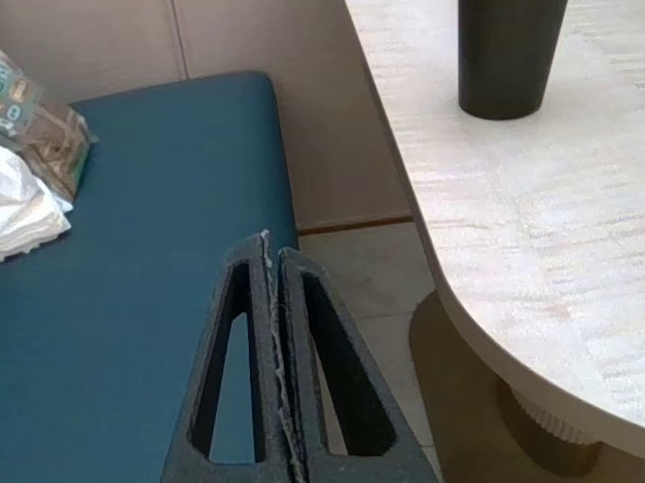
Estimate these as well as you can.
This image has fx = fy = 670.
i need the depth for the blue bench seat at column 81, row 341
[centimetres]
Answer:
About 76.1 cm.
Tell me how far into the scene pixel column 90, row 113 sits, measured from the camera. [centimetres]
Answer:
About 125.7 cm.
Please give distance of the blue bench seat at column 81, row 341 from pixel column 237, row 166. [centimetres]
Answer:
About 40.3 cm.
Tell me how far it is between pixel column 90, row 113 and pixel column 122, row 467. [centimetres]
Answer:
About 82.8 cm.
